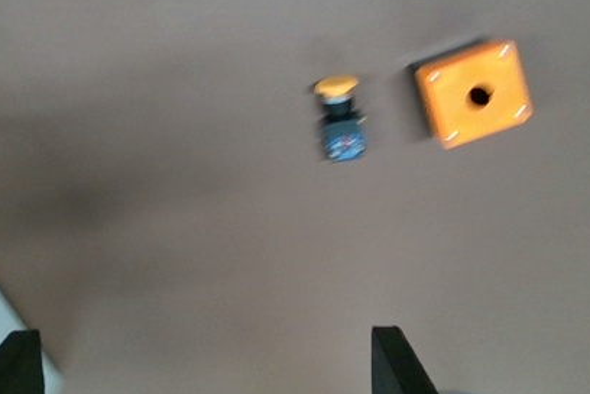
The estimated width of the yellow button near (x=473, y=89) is 0.086 meters.
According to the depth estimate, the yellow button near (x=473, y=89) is 0.498 meters from the camera.
